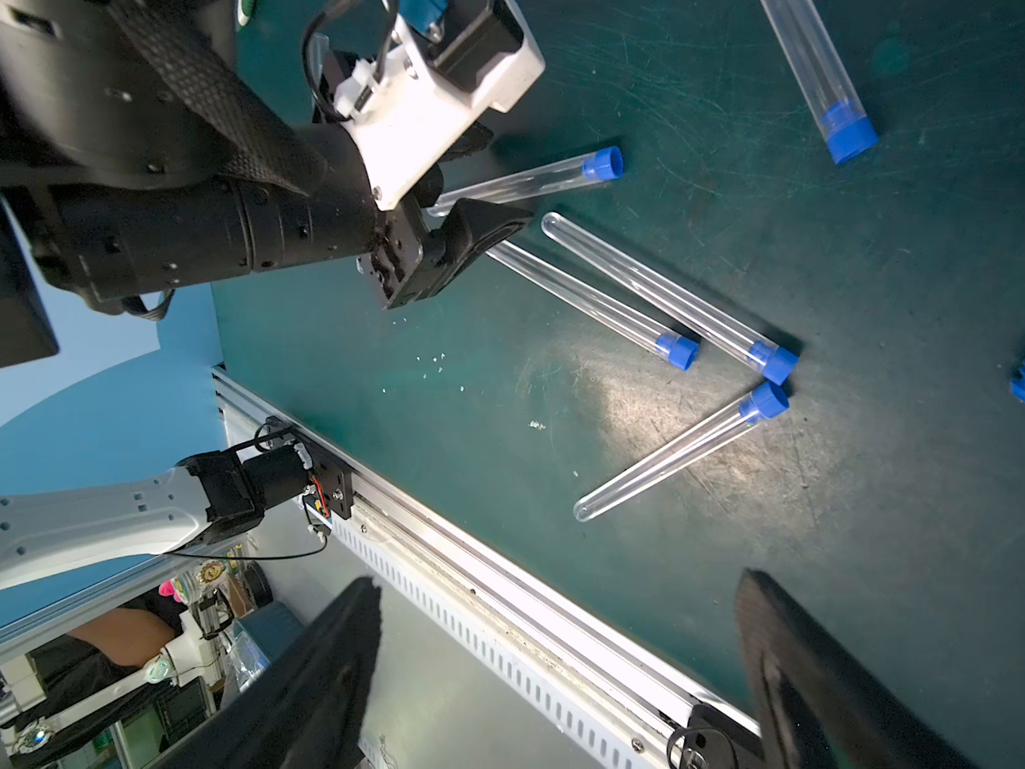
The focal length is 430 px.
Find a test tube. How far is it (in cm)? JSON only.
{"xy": [722, 329], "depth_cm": 22.4}
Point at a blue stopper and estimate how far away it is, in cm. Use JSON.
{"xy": [606, 164], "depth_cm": 23.2}
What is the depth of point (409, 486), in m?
0.44
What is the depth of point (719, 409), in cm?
23.8
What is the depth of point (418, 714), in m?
0.53
